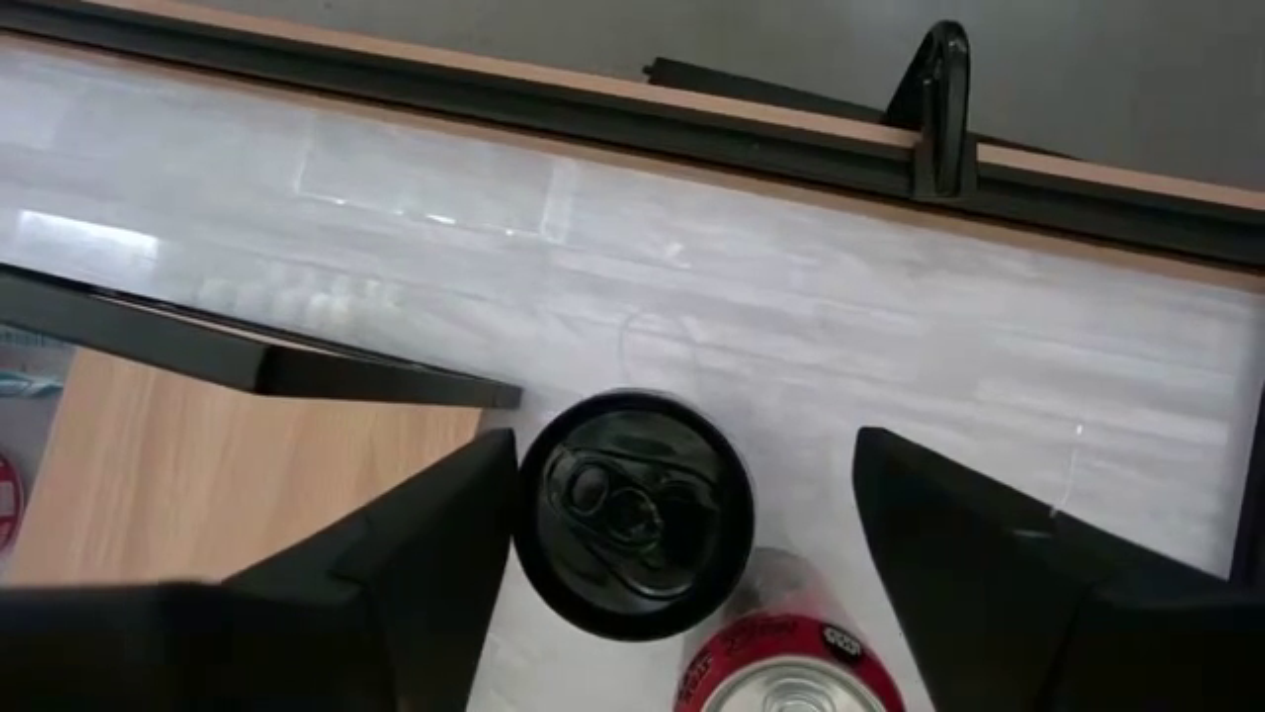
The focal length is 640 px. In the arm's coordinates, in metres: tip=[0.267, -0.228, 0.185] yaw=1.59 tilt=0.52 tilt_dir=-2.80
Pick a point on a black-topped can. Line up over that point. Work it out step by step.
Black-topped can: pixel (635, 531)
Where the gripper would land: (707, 460)
Offset right in the image ≈ -0.016 m
Offset up in the image ≈ -0.016 m
Image right, in the arm's axes = (cos(yaw), sin(yaw)) = (cos(1.59), sin(1.59)) = (-0.019, 1.000)
Image up, in the arm's axes = (-sin(yaw), cos(yaw)) = (-1.000, -0.019)
Move = offset right × image right + offset up × image up = -0.016 × (-0.019, 1.000) + (-0.016) × (-1.000, -0.019) = (0.016, -0.016) m
New position = tip + move = (0.267, -0.228) + (0.016, -0.016) = (0.283, -0.244) m
Length of the move = √(0.016² + (-0.016)²) = 0.023 m
Lined up before moving (within 0.02 m)? 0.023 ≥ 0.02, so no
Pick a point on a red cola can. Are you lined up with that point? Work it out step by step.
Red cola can: pixel (783, 659)
Where the gripper would land: (707, 460)
Offset right in the image ≈ 0.017 m
Offset up in the image ≈ -0.054 m
Image right, in the arm's axes = (cos(yaw), sin(yaw)) = (cos(1.59), sin(1.59)) = (-0.019, 1.000)
Image up, in the arm's axes = (-sin(yaw), cos(yaw)) = (-1.000, -0.019)
Move = offset right × image right + offset up × image up = 0.017 × (-0.019, 1.000) + (-0.054) × (-1.000, -0.019) = (0.054, 0.018) m
New position = tip + move = (0.267, -0.228) + (0.054, 0.018) = (0.321, -0.210) m
Length of the move = √(0.054² + 0.018²) = 0.057 m
Lined up (within 0.02 m)? 0.057 ≥ 0.02, so no
